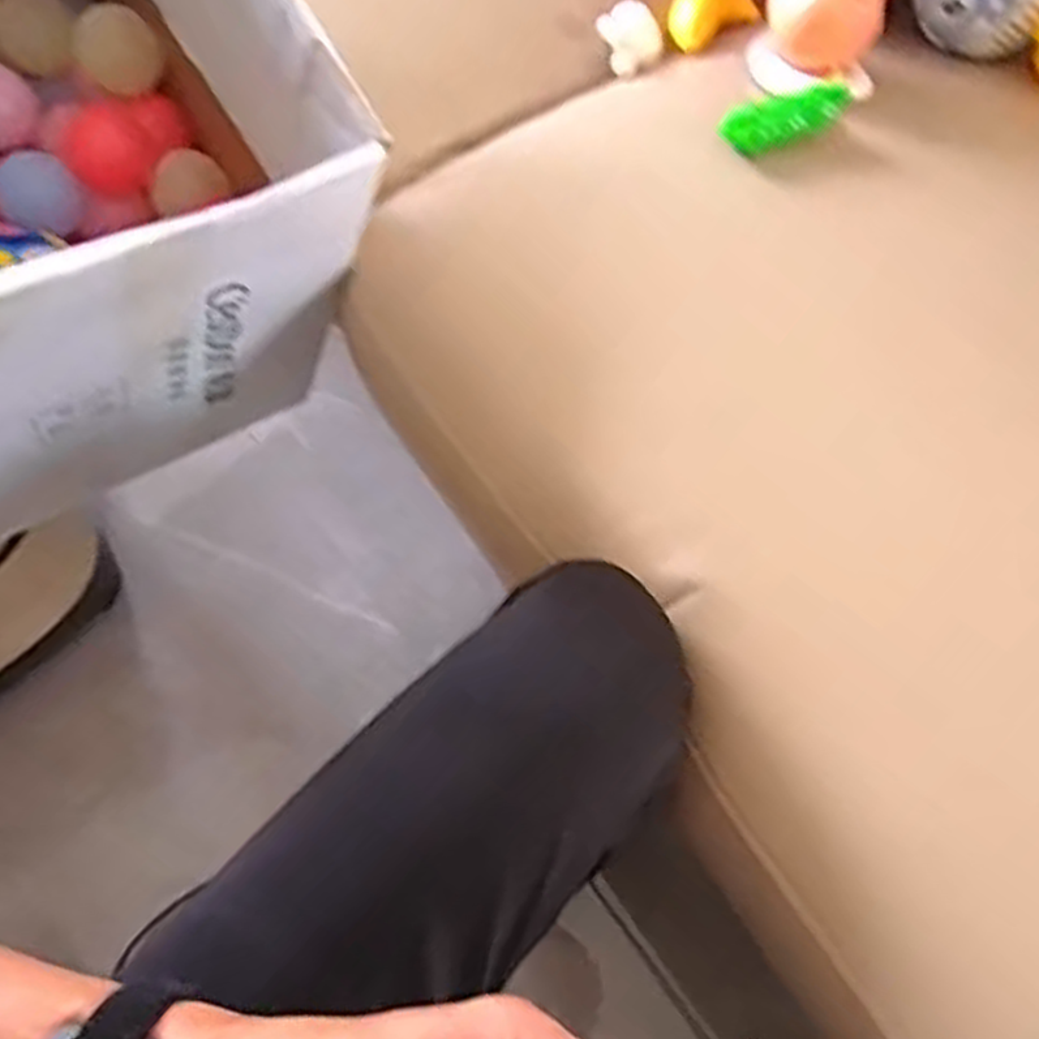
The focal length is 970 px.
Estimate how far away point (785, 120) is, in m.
0.586
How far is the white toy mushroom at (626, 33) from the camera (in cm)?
65.8
